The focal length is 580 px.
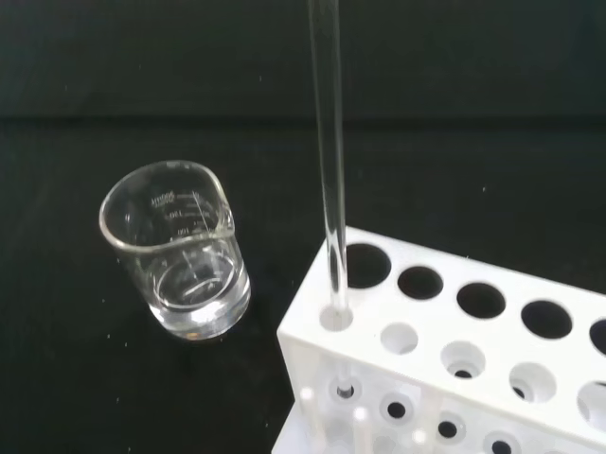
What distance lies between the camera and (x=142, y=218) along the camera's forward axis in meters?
0.349

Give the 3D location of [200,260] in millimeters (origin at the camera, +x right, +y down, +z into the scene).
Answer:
(-60, 19, 327)

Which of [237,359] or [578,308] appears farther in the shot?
[237,359]

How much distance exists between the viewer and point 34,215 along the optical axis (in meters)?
0.457

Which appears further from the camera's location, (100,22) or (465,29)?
(100,22)

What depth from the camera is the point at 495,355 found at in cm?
24.8

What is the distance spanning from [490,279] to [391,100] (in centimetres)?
27.0

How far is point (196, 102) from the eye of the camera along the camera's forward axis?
0.532 metres

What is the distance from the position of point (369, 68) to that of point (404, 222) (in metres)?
0.190

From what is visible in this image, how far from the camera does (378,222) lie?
1.370ft

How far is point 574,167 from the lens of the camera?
433 millimetres

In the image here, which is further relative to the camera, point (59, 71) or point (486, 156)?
point (59, 71)

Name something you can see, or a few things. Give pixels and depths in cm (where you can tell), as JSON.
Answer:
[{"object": "glass rod", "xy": [329, 160]}, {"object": "white test tube rack", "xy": [455, 359], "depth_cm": 25.5}]

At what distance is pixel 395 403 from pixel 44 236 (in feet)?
0.947

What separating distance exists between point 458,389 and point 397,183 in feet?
0.741

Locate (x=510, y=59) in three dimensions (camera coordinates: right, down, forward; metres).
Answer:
(0.184, -0.153, 0.525)

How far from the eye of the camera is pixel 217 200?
12.86 inches

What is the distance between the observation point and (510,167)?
17.31 inches
